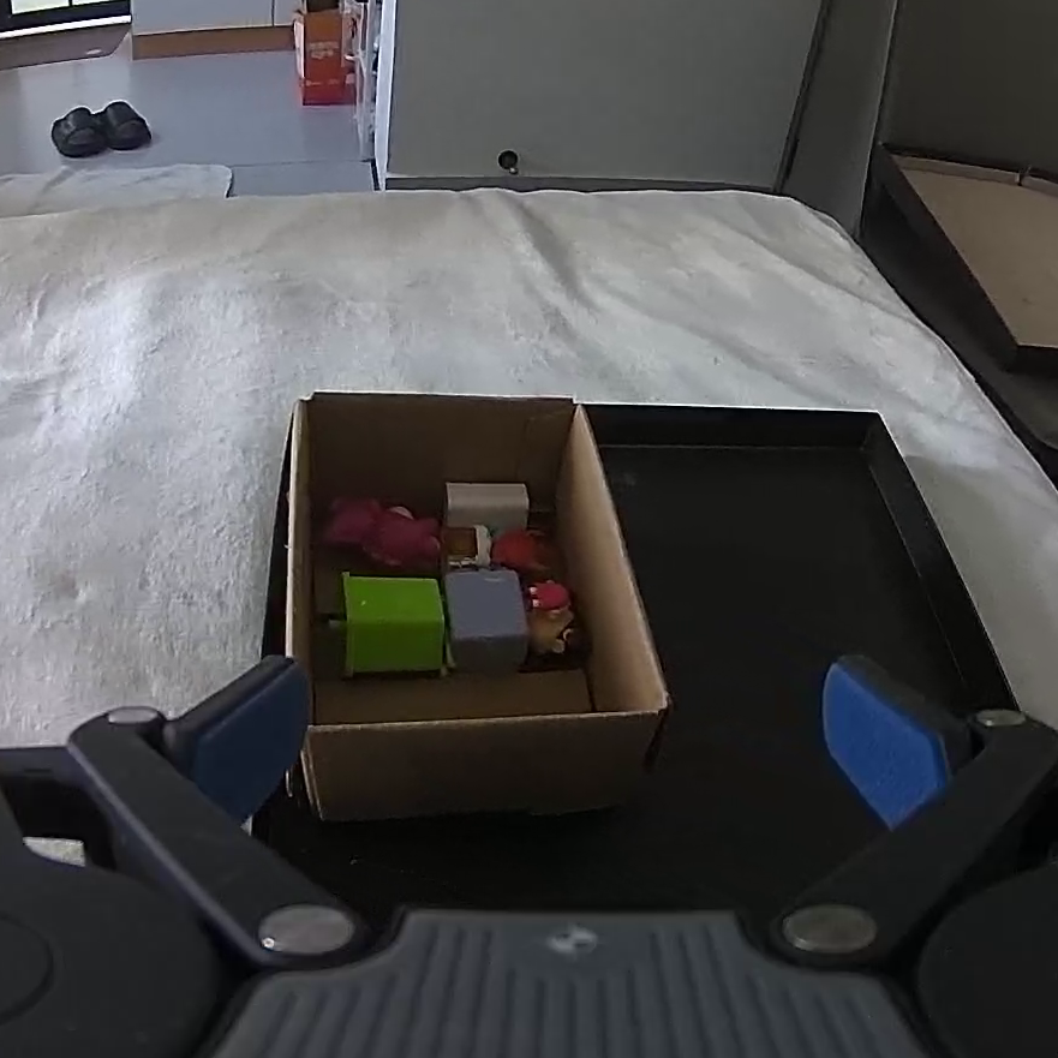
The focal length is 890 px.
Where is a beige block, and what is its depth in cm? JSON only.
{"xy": [485, 504], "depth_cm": 45.7}
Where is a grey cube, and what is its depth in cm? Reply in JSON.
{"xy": [485, 619], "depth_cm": 39.9}
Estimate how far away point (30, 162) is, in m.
1.744
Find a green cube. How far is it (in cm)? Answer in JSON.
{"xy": [395, 622], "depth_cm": 38.4}
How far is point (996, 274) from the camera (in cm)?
82.4
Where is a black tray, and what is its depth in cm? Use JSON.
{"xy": [918, 520], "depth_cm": 52.2}
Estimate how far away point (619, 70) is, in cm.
164.4
